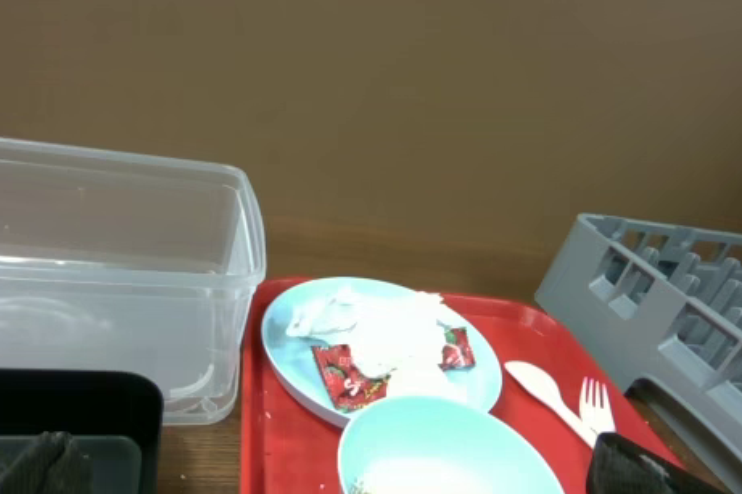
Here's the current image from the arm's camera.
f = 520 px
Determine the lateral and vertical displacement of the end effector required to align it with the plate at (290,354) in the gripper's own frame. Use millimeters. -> 35 mm to the left, 144 mm down.
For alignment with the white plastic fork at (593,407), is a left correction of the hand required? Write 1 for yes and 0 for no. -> 0
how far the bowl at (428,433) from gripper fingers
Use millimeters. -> 229 mm.
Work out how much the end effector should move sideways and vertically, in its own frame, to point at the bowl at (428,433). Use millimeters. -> 54 mm to the right, 148 mm down.
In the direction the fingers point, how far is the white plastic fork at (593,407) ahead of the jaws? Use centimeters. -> 24.4 cm.
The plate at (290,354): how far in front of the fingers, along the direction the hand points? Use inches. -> 9.5 in.
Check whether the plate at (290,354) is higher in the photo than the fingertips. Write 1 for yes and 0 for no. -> 1.
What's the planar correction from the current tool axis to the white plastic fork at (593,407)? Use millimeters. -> 196 mm to the right, 195 mm down.
